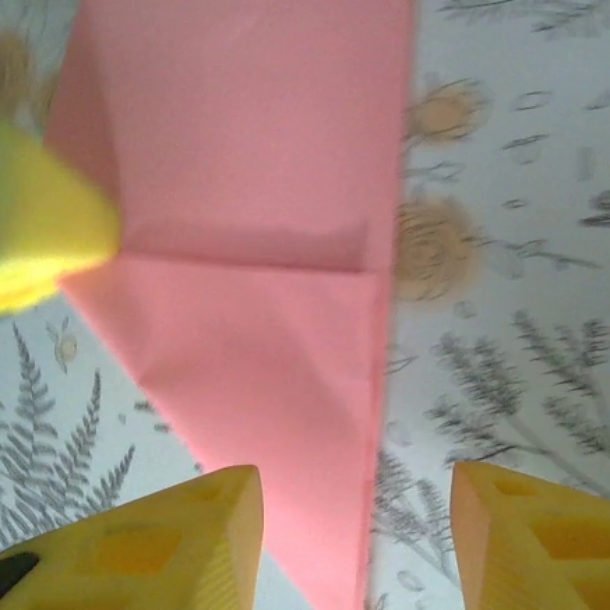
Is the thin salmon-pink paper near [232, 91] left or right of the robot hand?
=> left
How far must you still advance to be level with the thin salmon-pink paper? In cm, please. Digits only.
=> 10.9
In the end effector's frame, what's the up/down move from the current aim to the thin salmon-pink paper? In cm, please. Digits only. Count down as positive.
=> -5.4
